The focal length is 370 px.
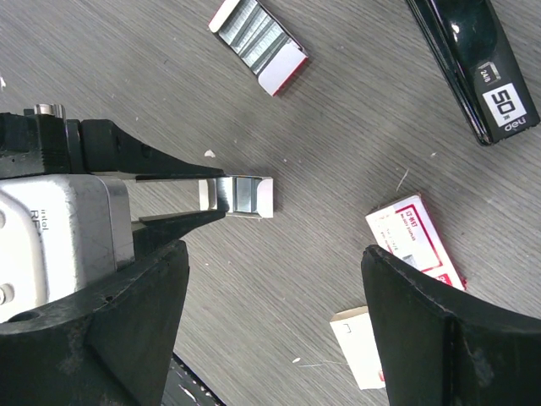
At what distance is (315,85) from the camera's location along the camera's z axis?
254mm

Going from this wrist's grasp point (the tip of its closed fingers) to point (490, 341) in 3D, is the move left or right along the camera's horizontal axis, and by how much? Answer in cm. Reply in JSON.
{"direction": "right", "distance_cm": 3.4}

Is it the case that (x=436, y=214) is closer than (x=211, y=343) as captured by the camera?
Yes

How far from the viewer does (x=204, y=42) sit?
0.288m

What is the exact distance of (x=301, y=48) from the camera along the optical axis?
243 mm

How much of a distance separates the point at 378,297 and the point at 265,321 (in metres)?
0.201

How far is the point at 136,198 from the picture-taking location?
0.347m

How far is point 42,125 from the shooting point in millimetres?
100

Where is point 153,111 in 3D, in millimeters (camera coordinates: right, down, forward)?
(-101, -80, 321)

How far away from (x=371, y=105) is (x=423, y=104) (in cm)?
3.3

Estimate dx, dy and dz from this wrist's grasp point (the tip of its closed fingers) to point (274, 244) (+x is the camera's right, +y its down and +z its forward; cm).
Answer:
(0.2, 1.3, 14.1)

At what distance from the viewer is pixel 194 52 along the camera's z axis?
293 millimetres

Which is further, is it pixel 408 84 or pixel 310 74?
pixel 310 74

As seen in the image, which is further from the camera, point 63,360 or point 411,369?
point 411,369

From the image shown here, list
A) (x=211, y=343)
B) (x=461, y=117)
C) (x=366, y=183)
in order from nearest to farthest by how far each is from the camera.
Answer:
(x=461, y=117)
(x=366, y=183)
(x=211, y=343)

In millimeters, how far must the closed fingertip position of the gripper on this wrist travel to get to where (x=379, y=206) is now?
125

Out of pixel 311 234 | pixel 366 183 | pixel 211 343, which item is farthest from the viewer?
pixel 211 343

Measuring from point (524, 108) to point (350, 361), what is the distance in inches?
7.66

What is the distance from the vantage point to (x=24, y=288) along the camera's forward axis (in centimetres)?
9.6

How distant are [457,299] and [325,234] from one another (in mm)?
185

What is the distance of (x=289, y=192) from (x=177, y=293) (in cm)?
15.6

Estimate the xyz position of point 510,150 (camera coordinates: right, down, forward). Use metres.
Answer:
(0.141, -0.031, 0.209)

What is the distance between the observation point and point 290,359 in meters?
0.302

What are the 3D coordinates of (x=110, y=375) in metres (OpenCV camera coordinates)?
(-0.036, 0.039, 0.082)

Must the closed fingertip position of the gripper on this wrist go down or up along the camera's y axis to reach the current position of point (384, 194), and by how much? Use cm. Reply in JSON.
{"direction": "up", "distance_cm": 2.5}

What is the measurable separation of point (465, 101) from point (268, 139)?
0.134 m

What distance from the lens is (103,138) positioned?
0.156 meters
